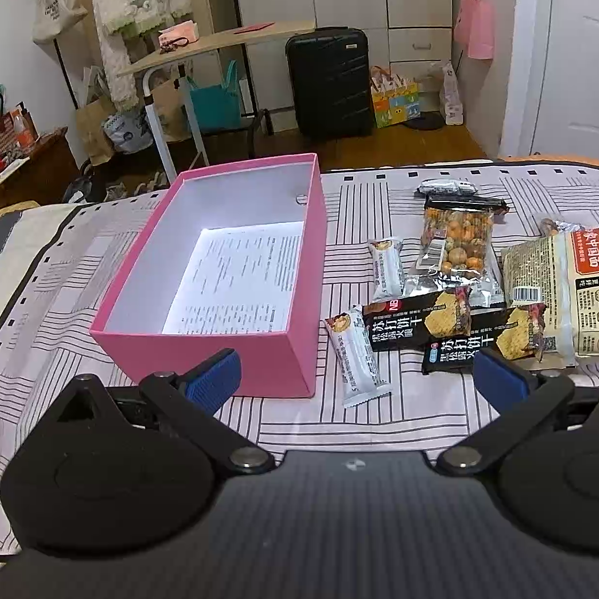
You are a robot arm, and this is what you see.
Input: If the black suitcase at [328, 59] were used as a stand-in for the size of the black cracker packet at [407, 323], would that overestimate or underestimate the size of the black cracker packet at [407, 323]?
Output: overestimate
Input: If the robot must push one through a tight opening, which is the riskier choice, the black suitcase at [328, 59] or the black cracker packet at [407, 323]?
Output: the black suitcase
